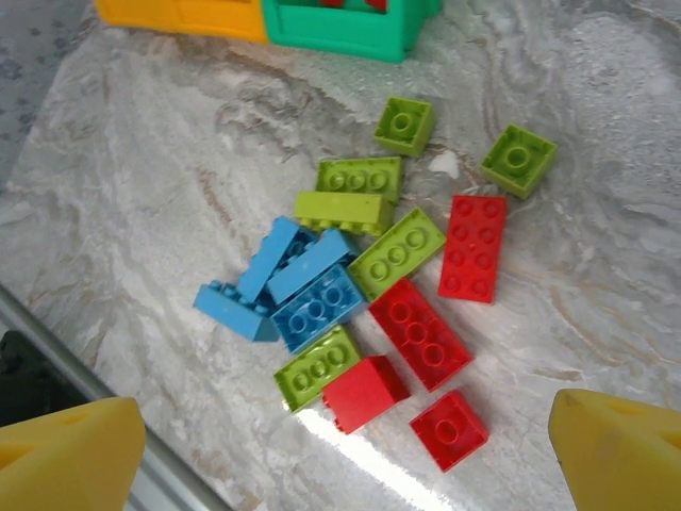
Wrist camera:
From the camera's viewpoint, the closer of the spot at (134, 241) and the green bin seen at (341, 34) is the green bin seen at (341, 34).
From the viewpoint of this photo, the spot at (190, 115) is 15.9 in away.
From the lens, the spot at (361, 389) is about 9.8 in away.
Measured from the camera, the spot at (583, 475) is 3.2 in away.
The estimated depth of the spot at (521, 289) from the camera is 9.8 in.
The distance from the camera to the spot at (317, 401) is 11.5 in.
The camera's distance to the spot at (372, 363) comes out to 9.8 in.
